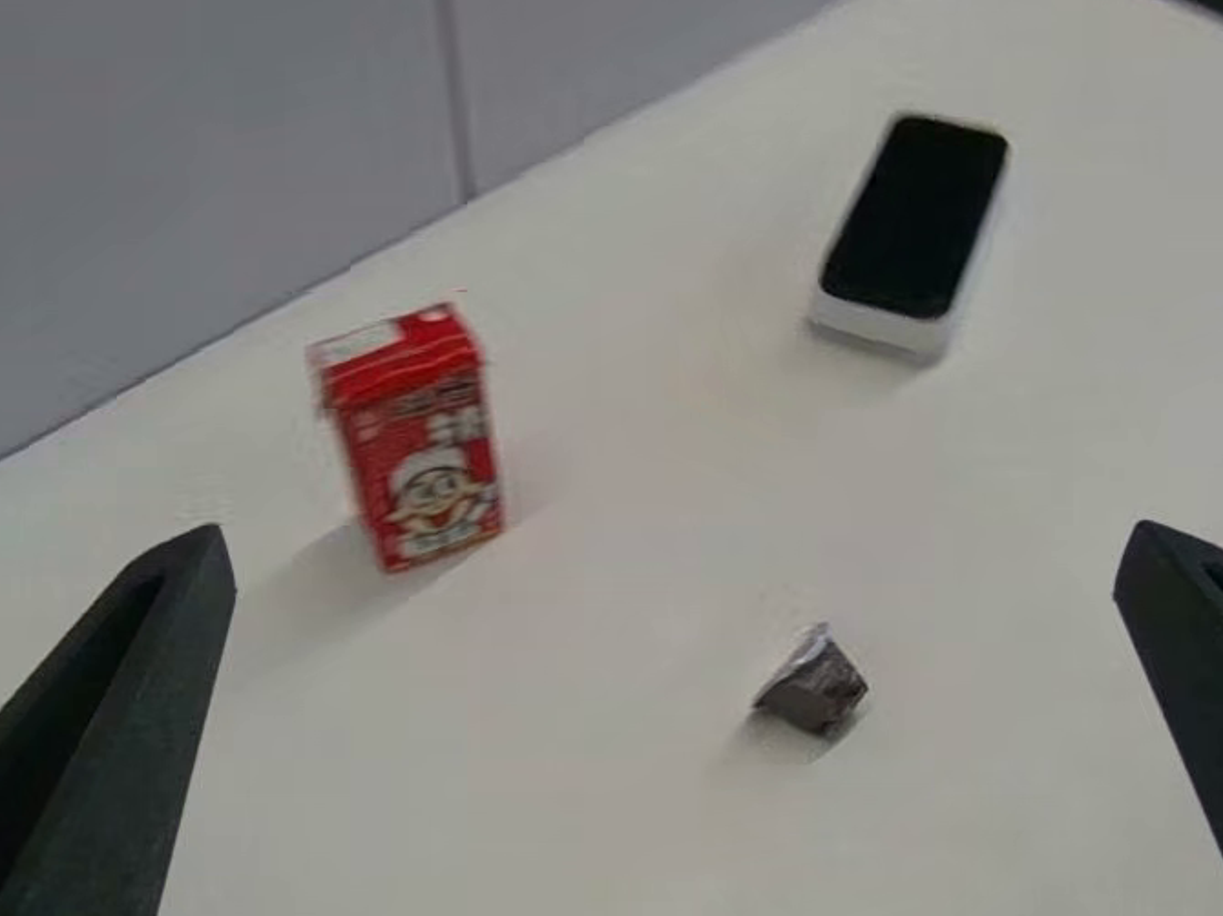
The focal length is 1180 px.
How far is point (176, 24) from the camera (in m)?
0.411
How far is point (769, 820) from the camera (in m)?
0.371
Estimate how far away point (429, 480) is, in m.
0.403
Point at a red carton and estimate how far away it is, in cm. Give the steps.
Pixel: (402, 376)
Opposite edges: (347, 461), (486, 413)
Size in pixels = √((486 − 347)² + (461 − 413)²) = 147 px
Real size ≈ 4.9 cm
Depth = focal length × real size ÷ size in pixels = 1180 × 4.9 ÷ 147 = 39.3 cm
